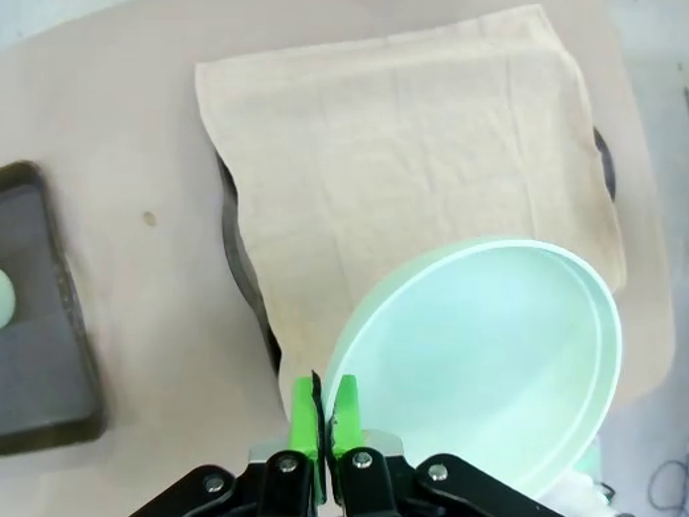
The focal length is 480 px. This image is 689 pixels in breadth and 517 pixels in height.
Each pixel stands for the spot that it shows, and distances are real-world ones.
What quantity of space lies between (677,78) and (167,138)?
194.7 centimetres

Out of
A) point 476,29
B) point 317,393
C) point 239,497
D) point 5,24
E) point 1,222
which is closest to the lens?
point 239,497

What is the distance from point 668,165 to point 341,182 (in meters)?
1.66

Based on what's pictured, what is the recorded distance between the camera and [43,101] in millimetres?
418

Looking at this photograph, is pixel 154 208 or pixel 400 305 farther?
pixel 154 208

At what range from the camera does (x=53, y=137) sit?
1.386 ft

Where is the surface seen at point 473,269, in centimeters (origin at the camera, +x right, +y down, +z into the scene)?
(4.0, 0.3, 14.7)

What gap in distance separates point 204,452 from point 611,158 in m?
0.57

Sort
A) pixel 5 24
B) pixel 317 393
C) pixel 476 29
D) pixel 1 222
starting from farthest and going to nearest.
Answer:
pixel 5 24
pixel 476 29
pixel 1 222
pixel 317 393

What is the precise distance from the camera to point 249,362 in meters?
0.46

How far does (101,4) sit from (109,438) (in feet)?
4.40

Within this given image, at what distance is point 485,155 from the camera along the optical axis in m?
0.48

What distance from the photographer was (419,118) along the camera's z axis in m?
0.47

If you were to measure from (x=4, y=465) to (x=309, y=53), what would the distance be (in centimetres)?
57.3

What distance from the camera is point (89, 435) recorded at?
41.4 centimetres

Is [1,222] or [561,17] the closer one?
[1,222]

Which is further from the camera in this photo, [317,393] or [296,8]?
[296,8]

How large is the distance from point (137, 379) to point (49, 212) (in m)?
0.19

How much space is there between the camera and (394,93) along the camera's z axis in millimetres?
459

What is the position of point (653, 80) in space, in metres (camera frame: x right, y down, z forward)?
(1.181, -0.695, 1.494)

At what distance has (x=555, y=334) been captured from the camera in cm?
15.8

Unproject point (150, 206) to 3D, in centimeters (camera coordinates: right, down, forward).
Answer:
(-18.9, -5.1, 44.1)

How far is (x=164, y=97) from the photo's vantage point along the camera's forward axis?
1.440 ft
